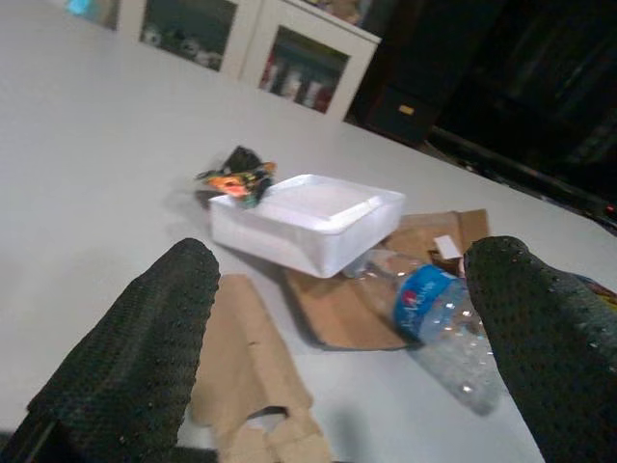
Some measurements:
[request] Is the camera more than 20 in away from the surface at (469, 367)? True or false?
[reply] false
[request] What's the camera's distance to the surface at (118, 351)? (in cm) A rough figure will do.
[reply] 6 cm or so.
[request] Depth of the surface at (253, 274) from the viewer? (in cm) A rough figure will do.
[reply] The camera is 27 cm from the surface at (253, 274).
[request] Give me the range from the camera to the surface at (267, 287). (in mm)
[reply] The camera is 263 mm from the surface at (267, 287).
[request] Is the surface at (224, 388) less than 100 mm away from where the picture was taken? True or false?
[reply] false
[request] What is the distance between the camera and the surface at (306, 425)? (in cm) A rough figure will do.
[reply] Maybe 19 cm.
